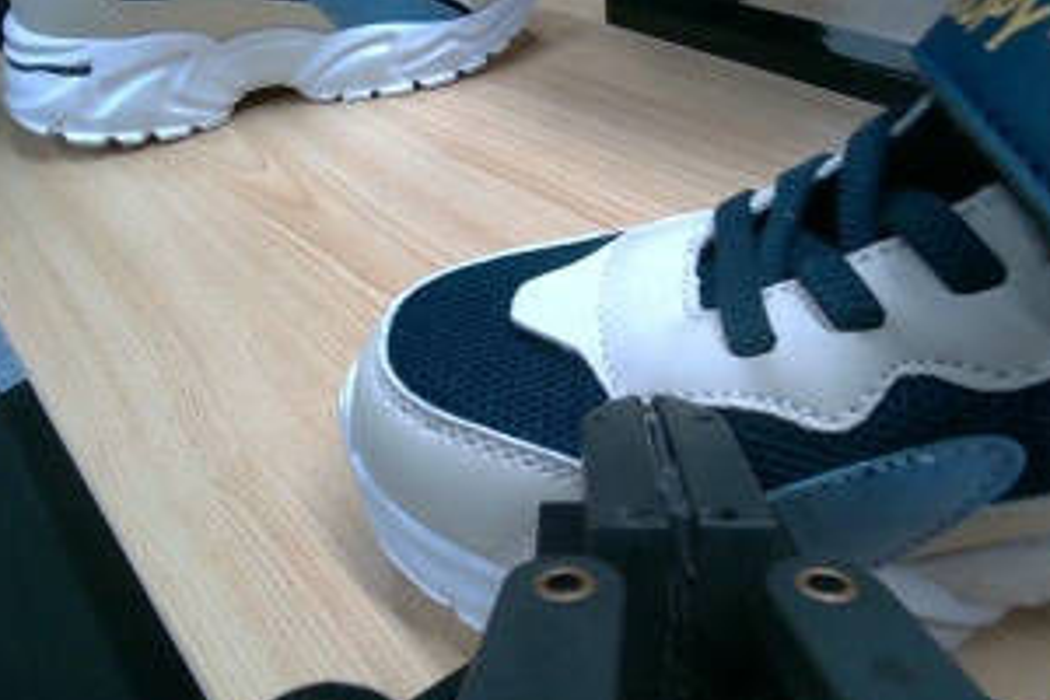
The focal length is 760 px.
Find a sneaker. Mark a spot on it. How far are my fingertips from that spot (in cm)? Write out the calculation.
Where the fingertips would meet: pixel (642, 459), depth ≈ 11.2 cm
Sneaker: pixel (134, 71), depth ≈ 29.2 cm
Ahead = object depth - fingertip depth = 29.2 - 11.2 = 18.0 cm
Right of the fingertips ≈ -18.2 cm
Down from the fingertips ≈ -14.0 cm
Distance = √(ahead² + right² + down²) = √(18.0² + (-18.2)² + (-14.0)²) = 29.2 cm
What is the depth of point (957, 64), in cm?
11.5
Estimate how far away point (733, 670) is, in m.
0.08
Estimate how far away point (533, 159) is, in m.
0.27
